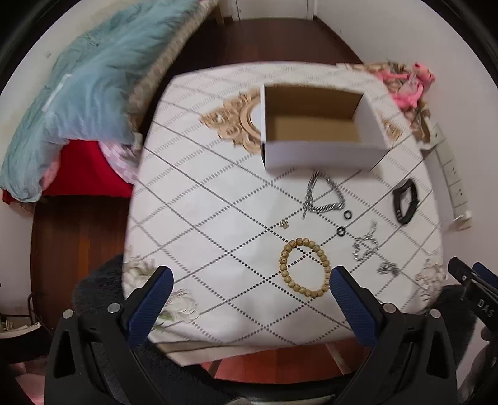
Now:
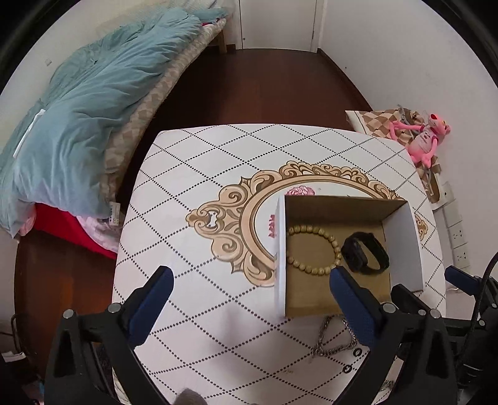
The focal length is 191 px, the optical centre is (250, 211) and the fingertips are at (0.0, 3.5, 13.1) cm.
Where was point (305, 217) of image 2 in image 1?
[286, 107]
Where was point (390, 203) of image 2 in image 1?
[352, 95]
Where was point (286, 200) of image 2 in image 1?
[265, 90]
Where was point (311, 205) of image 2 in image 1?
[286, 95]
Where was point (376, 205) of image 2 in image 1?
[341, 98]
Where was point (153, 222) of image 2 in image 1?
[172, 127]
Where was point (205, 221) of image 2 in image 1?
[213, 119]
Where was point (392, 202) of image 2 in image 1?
[353, 94]
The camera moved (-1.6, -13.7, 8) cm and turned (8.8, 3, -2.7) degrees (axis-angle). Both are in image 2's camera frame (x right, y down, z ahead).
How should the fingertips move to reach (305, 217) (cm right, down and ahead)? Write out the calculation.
Match in image 1: (286, 107)
Lens distortion: too large to triangulate
Depth ≈ 23.6 cm
Right of the camera ≈ 7.0 cm
Down from the camera ≈ 0.7 cm
Offset = (right, down, depth) - fingertips = (7.0, 0.7, 23.6) - (0.0, 3.5, 13.1) = (7.0, -2.8, 10.5) cm
Between the fingers? no
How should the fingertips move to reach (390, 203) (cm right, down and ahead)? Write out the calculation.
Match in image 1: (352, 95)
Lens distortion: too large to triangulate
Depth ≈ 19.5 cm
Right of the camera ≈ 17.8 cm
Down from the camera ≈ -1.1 cm
Offset = (right, down, depth) - fingertips = (17.8, -1.1, 19.5) - (0.0, 3.5, 13.1) = (17.8, -4.6, 6.4) cm
Between the fingers? no
